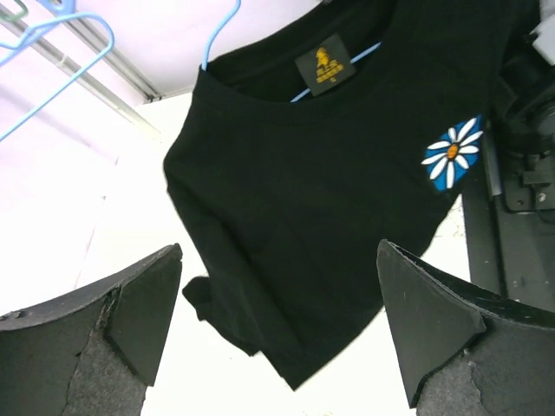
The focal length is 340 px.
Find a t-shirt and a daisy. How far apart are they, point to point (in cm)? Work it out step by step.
T-shirt: pixel (288, 191), depth ~ 38.1 cm
Daisy: pixel (452, 155), depth ~ 38.0 cm
Offset in the image plane ~ 18.9 cm
Depth offset = 38.1 - 38.0 = 0.1 cm
Total distance = sqrt(offset in the image plane**2 + depth offset**2) = sqrt(18.9**2 + 0.1**2) = 18.9 cm
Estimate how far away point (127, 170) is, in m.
0.74
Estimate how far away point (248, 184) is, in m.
0.38
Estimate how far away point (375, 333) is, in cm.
42.5
